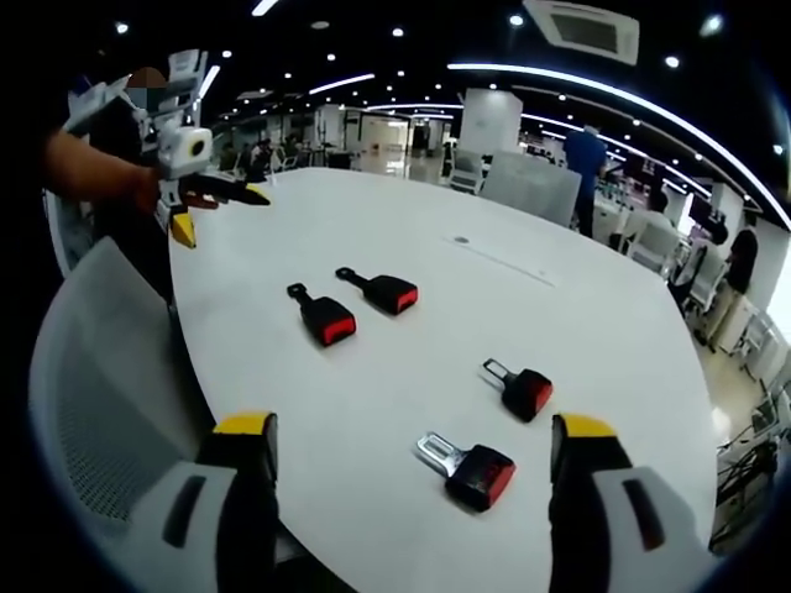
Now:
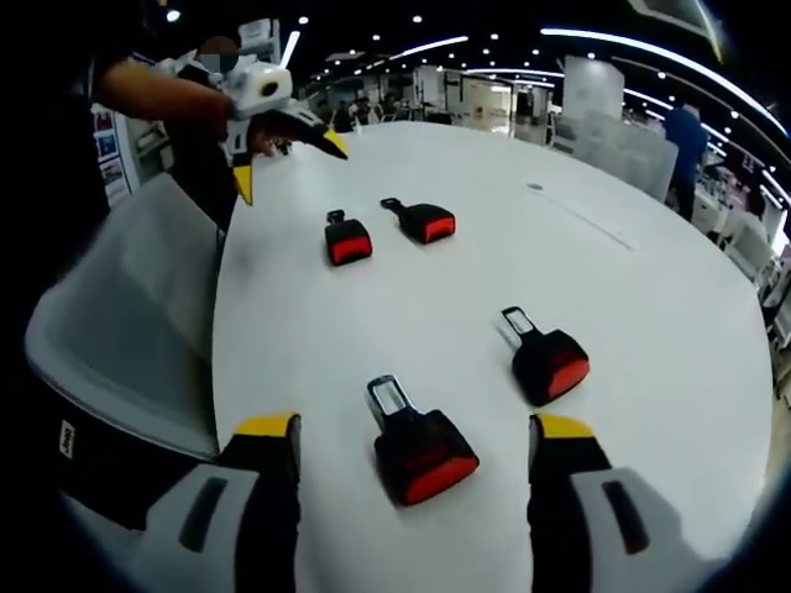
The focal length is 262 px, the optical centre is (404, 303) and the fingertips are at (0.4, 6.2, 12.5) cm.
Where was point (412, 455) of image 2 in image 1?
[478, 477]
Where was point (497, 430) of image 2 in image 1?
[510, 445]
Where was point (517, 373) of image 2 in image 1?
[507, 405]
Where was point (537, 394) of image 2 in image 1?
[526, 414]
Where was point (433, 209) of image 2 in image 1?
[395, 281]
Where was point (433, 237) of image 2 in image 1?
[402, 308]
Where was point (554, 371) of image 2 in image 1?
[535, 397]
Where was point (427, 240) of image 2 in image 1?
[398, 311]
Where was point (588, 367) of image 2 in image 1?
[552, 389]
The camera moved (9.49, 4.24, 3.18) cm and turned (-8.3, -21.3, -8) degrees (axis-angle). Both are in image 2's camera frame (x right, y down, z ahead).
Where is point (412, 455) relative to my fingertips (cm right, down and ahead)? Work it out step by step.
In image 1: (478, 477)
Lens distortion: too large to triangulate
Depth by eye ≈ 11.9 cm
Right of the camera ≈ 0.4 cm
Down from the camera ≈ 7.8 cm
Offset = (right, down, depth) - fingertips = (0.4, 7.8, 11.9) - (0.4, 6.2, 12.5) = (0.0, 1.6, -0.6) cm
Would closing now pinch that exact spot? maybe
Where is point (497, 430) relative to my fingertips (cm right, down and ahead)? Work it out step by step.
In image 1: (510, 445)
Lens distortion: too large to triangulate
Depth by eye ≈ 15.1 cm
Right of the camera ≈ 6.2 cm
Down from the camera ≈ 8.4 cm
Offset = (right, down, depth) - fingertips = (6.2, 8.4, 15.1) - (0.4, 6.2, 12.5) = (5.8, 2.2, 2.6) cm
Would closing now pinch that exact spot? no
